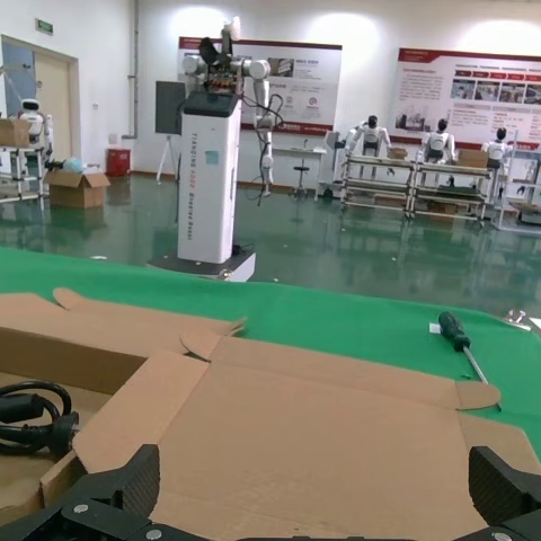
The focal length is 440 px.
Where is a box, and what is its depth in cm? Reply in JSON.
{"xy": [73, 191], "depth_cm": 506.8}
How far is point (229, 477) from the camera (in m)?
0.319
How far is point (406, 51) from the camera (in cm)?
598.5
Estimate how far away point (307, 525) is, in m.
0.286
